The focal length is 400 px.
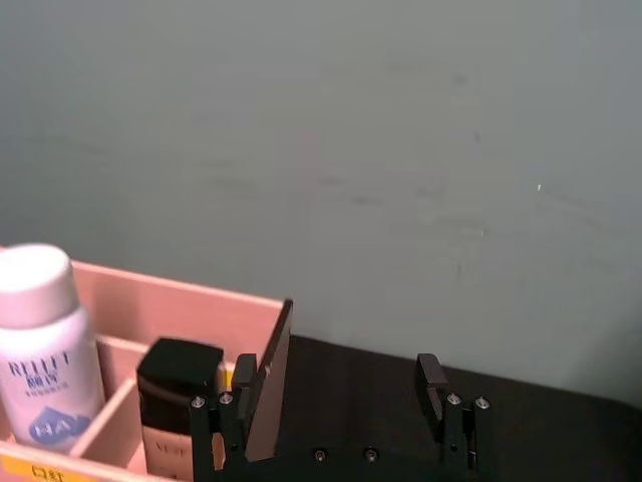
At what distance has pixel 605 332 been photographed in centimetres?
40.5

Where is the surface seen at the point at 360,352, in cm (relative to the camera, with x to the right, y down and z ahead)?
(4.6, 12.1, 42.9)

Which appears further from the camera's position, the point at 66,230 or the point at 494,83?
the point at 66,230

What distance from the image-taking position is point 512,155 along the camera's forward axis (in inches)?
13.53

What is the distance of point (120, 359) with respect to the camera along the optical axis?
233 mm

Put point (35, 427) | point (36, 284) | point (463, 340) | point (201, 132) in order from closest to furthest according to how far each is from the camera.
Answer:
point (36, 284), point (35, 427), point (201, 132), point (463, 340)

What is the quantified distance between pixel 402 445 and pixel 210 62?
14.68 inches

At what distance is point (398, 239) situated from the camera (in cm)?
39.4

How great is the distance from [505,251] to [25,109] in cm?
49.9

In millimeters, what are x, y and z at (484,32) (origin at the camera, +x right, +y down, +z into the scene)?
(130, -164, 308)

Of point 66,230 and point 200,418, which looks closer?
point 200,418

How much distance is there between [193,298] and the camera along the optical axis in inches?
10.72

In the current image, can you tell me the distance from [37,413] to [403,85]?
33.3cm

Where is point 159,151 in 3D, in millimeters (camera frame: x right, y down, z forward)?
(-158, -90, 393)

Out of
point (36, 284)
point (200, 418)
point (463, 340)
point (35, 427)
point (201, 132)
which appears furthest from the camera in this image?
point (463, 340)

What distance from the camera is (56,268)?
181 millimetres

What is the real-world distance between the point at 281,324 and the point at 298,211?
175 mm

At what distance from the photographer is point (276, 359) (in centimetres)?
23.1

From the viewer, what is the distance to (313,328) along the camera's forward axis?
1.502ft

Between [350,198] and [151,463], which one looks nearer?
[151,463]

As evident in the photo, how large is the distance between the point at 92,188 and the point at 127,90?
0.386 ft

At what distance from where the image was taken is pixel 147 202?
0.420 metres

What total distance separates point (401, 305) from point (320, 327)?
0.318ft
